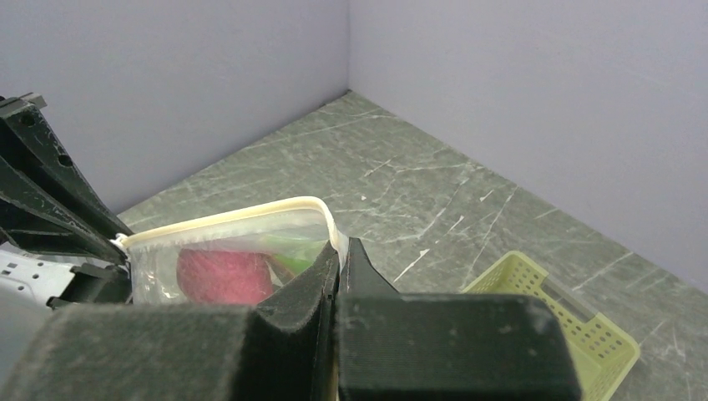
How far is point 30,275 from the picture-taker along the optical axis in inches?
17.83

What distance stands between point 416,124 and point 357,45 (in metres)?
0.264

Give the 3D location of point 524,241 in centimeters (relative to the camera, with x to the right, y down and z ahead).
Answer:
(31.8, 8.1, 69.8)

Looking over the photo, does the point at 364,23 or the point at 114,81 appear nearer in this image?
the point at 114,81

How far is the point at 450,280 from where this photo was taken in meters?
0.643

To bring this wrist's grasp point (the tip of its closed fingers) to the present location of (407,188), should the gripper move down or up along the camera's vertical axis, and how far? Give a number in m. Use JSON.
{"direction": "up", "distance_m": 0.042}

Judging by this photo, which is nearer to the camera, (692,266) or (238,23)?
(692,266)

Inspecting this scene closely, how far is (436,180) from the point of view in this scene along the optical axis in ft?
2.651

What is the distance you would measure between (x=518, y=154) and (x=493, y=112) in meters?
0.105

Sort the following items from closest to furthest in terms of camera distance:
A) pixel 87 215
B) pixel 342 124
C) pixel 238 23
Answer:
pixel 87 215 < pixel 238 23 < pixel 342 124

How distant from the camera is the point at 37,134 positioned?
24.4cm

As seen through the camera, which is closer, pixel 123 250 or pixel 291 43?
pixel 123 250

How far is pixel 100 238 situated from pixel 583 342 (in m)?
0.629

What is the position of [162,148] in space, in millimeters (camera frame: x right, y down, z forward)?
(-423, -108, 768)

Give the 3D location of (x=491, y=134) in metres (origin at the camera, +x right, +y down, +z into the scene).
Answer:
(0.286, -0.140, 0.792)

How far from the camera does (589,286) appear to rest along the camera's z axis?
0.631m

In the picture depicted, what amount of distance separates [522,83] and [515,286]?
0.377 metres

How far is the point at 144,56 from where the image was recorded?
0.652 m

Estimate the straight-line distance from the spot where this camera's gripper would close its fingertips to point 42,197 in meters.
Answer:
0.231

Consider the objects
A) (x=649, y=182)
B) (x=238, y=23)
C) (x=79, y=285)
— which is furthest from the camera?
(x=238, y=23)

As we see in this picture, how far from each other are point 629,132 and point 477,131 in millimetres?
292

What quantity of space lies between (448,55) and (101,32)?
641 millimetres

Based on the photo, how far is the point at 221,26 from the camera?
721 mm

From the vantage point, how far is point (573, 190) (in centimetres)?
71.4

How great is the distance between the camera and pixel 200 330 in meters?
0.032

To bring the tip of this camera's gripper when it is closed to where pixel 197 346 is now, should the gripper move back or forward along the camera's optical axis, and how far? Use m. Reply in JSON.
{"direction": "back", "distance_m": 0.118}

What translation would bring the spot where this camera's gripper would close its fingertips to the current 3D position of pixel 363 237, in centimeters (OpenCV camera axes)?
(1.2, 5.7, 55.7)
